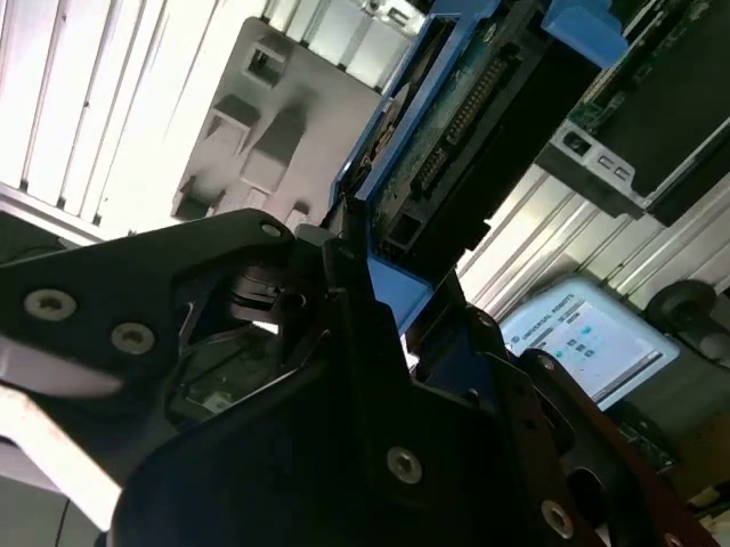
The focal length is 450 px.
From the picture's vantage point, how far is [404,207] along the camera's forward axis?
12.6 centimetres

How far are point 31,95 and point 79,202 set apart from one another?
0.379 ft

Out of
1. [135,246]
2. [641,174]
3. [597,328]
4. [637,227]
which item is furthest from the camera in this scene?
[597,328]

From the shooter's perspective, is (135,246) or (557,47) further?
(557,47)

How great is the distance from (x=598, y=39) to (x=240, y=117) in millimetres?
371

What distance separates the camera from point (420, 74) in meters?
0.168

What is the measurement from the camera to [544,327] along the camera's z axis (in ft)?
1.798

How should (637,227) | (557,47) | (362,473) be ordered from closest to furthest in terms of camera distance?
(362,473)
(557,47)
(637,227)

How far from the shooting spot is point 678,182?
1.007 ft

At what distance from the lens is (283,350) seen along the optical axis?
105mm

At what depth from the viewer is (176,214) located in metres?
0.464

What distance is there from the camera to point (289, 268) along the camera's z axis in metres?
0.111

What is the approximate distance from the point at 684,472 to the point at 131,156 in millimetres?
2321

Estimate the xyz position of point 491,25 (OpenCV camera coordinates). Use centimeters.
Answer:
(3.5, -6.8, 12.4)

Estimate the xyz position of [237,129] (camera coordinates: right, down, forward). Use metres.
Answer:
(-0.125, -0.142, 0.451)

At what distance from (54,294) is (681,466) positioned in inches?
95.80

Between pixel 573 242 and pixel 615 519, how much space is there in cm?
48.9

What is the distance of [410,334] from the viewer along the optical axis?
139 mm

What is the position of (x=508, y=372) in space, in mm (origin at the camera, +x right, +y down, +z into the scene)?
(31, 22, 98)

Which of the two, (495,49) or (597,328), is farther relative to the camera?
(597,328)

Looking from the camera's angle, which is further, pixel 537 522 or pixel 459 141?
pixel 459 141

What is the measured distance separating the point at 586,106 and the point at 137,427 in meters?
0.472

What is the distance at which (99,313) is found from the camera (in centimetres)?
6.7
